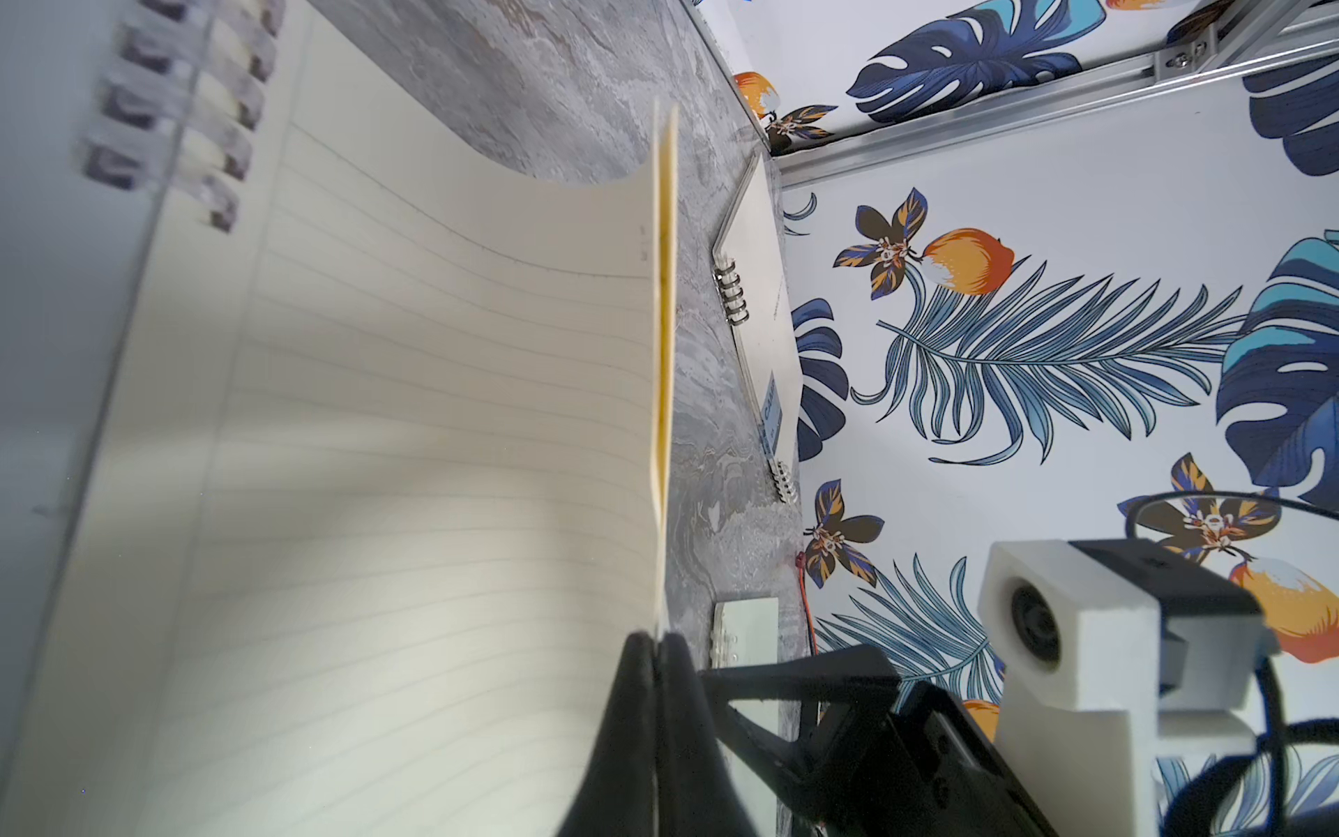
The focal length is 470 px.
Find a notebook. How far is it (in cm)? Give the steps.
Location: (764, 318)
Endpoints: (736, 191), (786, 501)
Span in pixels = sqrt((786 - 736)^2 + (501 - 191)^2) = 314 px
Real span: about 27.1 cm
Depth = focal length * real span / span in pixels = 470 * 27.1 / 314 = 40.6 cm
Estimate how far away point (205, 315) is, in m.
0.082
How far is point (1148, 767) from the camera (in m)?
0.118
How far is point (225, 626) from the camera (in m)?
0.083
